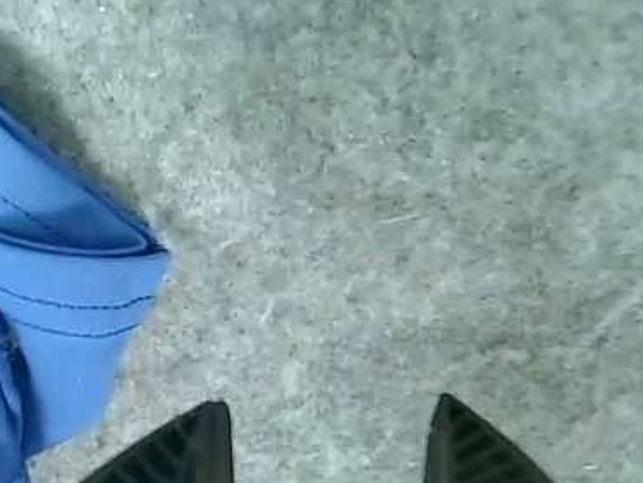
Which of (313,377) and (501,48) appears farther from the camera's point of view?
(313,377)

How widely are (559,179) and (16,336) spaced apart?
122 millimetres

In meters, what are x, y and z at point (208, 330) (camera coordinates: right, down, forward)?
(-0.027, 0.021, 0.182)

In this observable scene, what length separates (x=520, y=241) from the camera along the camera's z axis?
0.179m

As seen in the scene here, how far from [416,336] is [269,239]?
4.3 cm

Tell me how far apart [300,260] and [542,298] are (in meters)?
0.058

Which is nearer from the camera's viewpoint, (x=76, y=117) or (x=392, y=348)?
(x=76, y=117)

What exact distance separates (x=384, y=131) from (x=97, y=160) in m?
0.061

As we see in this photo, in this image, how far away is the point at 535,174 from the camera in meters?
0.173

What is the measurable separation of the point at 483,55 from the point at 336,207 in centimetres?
4.3

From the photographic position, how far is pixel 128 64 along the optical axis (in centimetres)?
15.8

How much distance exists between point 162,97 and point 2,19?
0.034 meters

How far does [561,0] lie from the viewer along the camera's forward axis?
160 mm

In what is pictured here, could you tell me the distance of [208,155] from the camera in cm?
16.6

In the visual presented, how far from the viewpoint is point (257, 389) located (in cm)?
18.9

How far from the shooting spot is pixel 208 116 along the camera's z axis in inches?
6.40

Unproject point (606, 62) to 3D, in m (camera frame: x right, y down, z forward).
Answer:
(0.058, -0.036, 0.165)

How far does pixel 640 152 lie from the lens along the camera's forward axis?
17.3 cm

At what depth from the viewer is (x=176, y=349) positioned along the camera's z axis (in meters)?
0.183

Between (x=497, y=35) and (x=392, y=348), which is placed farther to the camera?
(x=392, y=348)

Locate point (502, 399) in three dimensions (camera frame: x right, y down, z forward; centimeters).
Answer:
(4.5, 4.0, 19.6)
